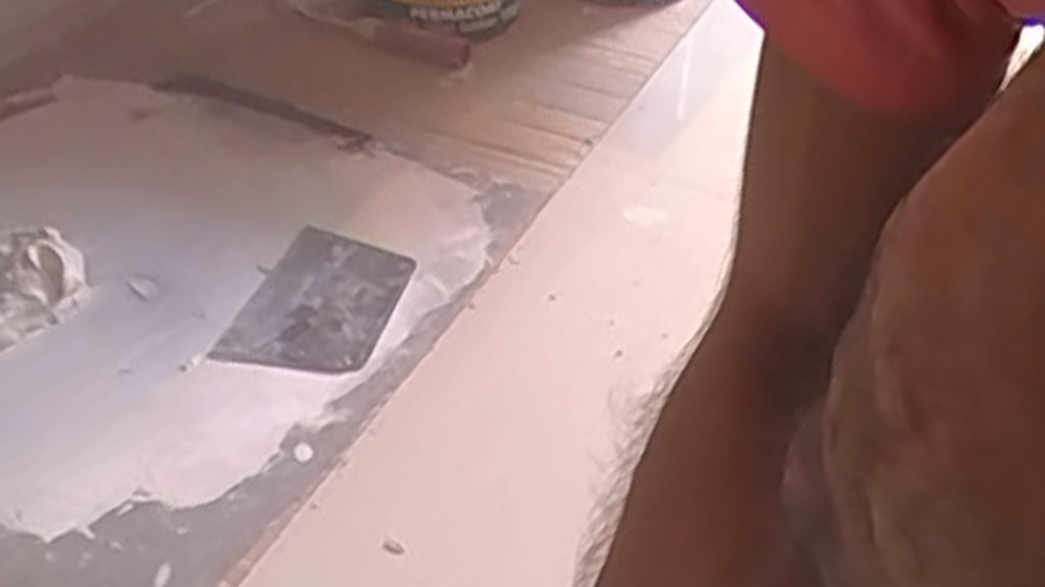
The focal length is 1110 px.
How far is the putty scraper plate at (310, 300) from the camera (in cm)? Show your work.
Opposite edges: (206, 356), (415, 262)
Physical span ≈ 15.9 cm
Apparent span = √((415 - 206)² + (356 - 262)²) = 229 px
Distance from the camera = focal length · physical span / apparent span = 1110 · 15.9 / 229 = 77.1 cm
